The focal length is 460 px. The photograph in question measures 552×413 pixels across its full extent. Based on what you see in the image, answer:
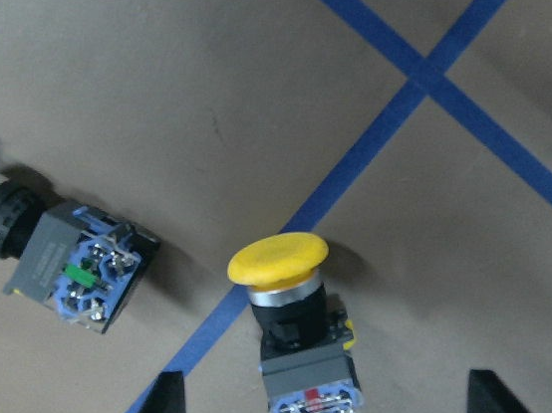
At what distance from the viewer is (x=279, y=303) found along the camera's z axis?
0.166 metres

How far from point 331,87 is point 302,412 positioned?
0.127 metres

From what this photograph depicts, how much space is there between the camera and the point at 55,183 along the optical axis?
19.2cm

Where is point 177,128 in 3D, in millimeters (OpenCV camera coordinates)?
(-39, -31, 187)

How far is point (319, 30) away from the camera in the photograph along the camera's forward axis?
0.179 m

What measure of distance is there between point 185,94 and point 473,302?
148 millimetres

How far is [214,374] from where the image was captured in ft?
0.668

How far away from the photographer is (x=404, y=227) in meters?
0.190

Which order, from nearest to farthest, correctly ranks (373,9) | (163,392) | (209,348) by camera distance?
(163,392)
(373,9)
(209,348)

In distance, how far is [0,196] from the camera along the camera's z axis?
0.167m

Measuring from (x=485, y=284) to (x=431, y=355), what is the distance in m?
0.039

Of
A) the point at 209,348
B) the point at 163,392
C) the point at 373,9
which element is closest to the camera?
the point at 163,392

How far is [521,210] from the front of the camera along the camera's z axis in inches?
7.37

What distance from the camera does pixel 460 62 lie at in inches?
7.05

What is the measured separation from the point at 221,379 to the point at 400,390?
0.260 feet

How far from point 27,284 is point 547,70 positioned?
0.700 feet

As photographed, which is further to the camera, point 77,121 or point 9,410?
point 9,410

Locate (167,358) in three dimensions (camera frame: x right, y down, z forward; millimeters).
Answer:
(-47, 67, 203)

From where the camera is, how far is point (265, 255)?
0.169 m

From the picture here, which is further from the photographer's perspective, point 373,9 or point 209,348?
point 209,348

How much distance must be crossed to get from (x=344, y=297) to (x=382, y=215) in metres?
0.039

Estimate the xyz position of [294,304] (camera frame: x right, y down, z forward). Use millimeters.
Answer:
(7, 35, 166)

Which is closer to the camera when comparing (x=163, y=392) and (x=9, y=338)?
(x=163, y=392)
